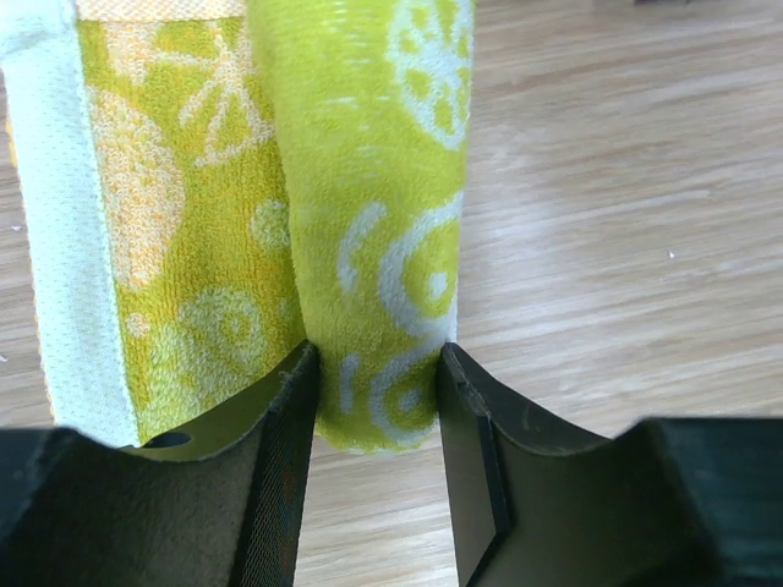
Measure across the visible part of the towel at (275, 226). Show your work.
True span ≈ 12.5 cm
Edge pixels: (28, 226), (458, 226)
Apparent span = 458 - 28 = 430 px
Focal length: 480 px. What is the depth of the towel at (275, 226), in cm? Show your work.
Depth = focal length · true span / apparent span = 480 · 12.5 / 430 = 14.0 cm
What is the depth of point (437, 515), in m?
0.175
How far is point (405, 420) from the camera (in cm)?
13.7
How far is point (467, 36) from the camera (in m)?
0.121
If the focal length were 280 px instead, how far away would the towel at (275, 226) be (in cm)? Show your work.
Depth = focal length · true span / apparent span = 280 · 12.5 / 430 = 8.1 cm
